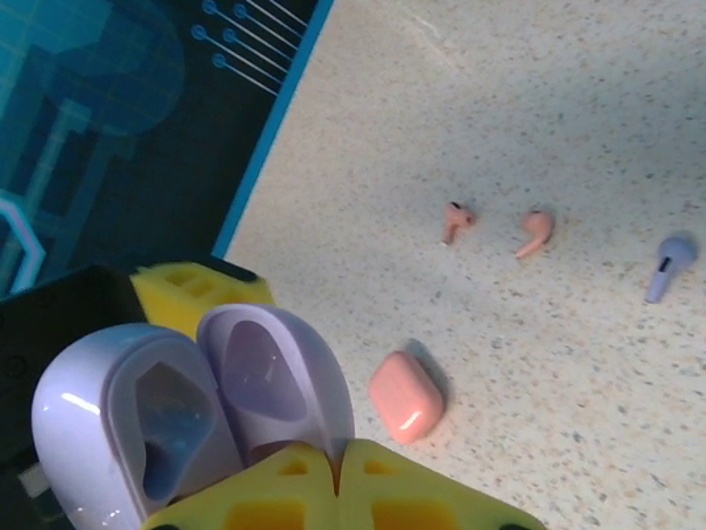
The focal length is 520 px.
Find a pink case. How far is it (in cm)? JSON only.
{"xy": [405, 396], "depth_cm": 33.2}
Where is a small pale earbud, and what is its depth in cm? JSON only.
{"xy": [537, 222], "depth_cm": 30.6}
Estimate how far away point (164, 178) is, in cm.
71.0
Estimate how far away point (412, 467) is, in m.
0.079
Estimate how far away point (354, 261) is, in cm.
46.0
